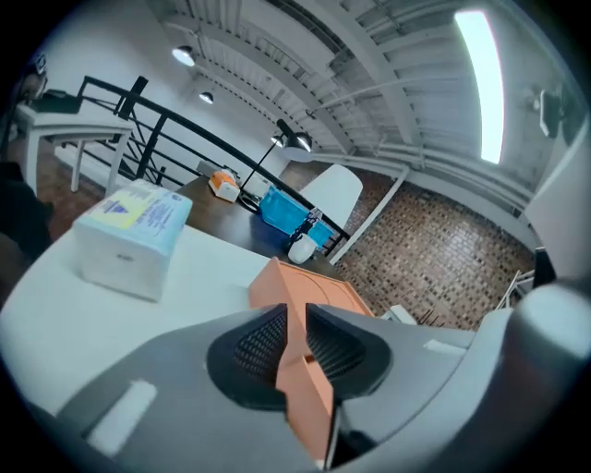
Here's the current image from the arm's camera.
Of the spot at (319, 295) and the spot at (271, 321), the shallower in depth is the spot at (271, 321).
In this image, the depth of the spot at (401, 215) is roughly 205 centimetres.
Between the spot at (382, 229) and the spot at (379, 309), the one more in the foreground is the spot at (379, 309).
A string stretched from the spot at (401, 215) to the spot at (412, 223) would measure 24 centimetres.
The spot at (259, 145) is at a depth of 378 centimetres.
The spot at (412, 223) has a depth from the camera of 188 centimetres.
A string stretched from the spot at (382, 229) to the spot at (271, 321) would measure 259 centimetres.
